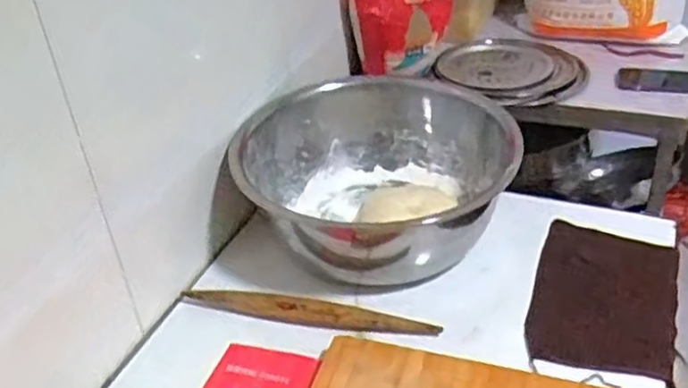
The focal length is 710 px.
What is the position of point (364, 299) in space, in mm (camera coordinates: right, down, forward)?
(26, 139, 934)

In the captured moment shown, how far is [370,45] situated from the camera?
1333 mm

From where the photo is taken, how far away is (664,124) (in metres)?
1.23

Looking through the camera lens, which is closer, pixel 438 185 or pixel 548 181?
pixel 438 185

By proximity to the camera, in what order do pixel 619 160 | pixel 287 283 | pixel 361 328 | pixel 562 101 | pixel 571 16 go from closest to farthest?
pixel 361 328 < pixel 287 283 < pixel 562 101 < pixel 571 16 < pixel 619 160

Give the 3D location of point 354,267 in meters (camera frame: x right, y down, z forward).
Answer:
(0.014, 0.097, 0.937)

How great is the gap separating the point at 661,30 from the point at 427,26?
1.588 ft

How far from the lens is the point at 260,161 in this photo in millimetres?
1099

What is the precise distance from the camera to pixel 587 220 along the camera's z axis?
1.05 m

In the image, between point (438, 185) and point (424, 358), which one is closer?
point (424, 358)

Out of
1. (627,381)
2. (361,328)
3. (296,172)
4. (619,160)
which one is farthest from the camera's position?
(619,160)

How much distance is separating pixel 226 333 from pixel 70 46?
2.378 ft

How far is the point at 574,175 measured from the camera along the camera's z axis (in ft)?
5.47

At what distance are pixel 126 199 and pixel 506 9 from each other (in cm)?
94.5

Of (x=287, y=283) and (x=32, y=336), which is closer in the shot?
(x=32, y=336)

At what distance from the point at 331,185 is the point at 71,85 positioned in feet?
1.76

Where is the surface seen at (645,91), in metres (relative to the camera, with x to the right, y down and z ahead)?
(0.538, -0.182, 1.268)

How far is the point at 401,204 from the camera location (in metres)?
1.07

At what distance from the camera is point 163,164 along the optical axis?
1322 mm

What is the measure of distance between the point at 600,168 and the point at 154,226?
1015 millimetres

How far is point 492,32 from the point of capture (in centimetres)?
153.9

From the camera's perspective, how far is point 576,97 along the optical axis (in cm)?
127.6

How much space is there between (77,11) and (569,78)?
3.059 ft
